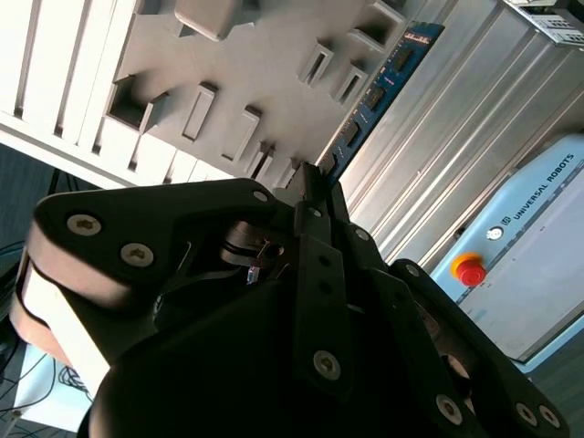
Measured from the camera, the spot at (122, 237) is 77 millimetres away.
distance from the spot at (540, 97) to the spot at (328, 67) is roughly 213 millimetres
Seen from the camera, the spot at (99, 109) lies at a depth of 362 millimetres.
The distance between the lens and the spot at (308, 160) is 382 millimetres.
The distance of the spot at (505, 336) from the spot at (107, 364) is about 544 millimetres.
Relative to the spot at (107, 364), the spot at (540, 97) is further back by 288 millimetres.
